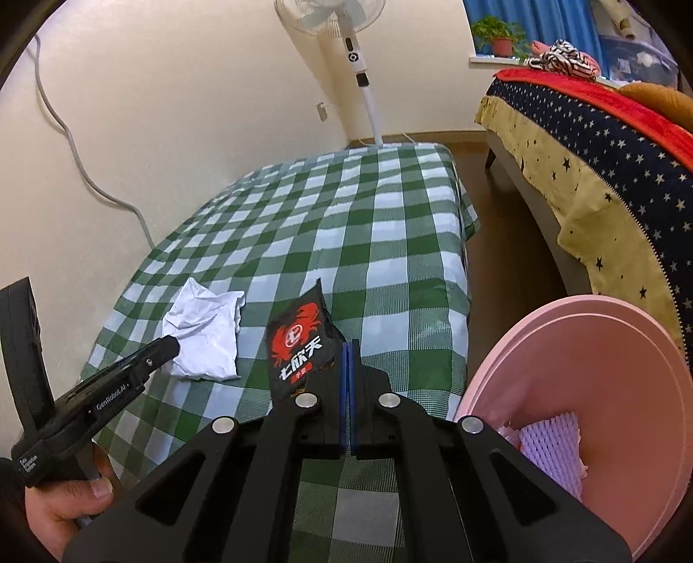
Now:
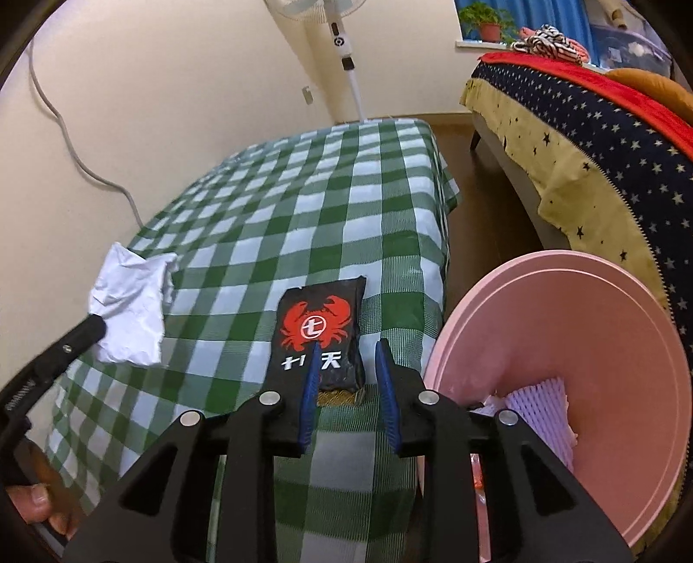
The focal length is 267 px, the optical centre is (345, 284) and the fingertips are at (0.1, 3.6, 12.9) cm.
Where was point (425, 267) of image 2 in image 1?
[454, 320]
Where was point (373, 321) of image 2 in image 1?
[399, 379]
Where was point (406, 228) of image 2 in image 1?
[434, 275]
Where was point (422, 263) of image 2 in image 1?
[450, 317]
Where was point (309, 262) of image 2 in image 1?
[332, 309]
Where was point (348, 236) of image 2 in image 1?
[372, 280]
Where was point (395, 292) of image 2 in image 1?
[423, 349]
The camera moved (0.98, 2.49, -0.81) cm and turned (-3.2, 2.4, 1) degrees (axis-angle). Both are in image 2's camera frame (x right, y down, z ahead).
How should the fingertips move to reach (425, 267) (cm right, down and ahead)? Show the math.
In image 1: (454, 320)
Lens distortion: too large to triangulate
Depth ≈ 17.5 cm
Right of the camera ≈ 5.4 cm
Down from the camera ≈ -1.2 cm
From the fingertips = (right, down, depth) - fingertips = (5.4, -1.2, 17.5) - (0.1, 3.6, 12.9) = (5.3, -4.8, 4.6) cm
Between the fingers? no
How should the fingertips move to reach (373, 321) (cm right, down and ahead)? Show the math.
In image 1: (399, 379)
Lens distortion: too large to triangulate
Depth ≈ 15.6 cm
Right of the camera = (x - centre x) × depth / focal length = (373 - 345) × 15.6 / 267 = 1.6 cm
Down from the camera = (y - centre y) × depth / focal length = (321 - 284) × 15.6 / 267 = 2.2 cm
From the fingertips = (right, down, depth) - fingertips = (1.6, 2.2, 15.6) - (0.1, 3.6, 12.9) = (1.5, -1.4, 2.7) cm
Between the fingers? no
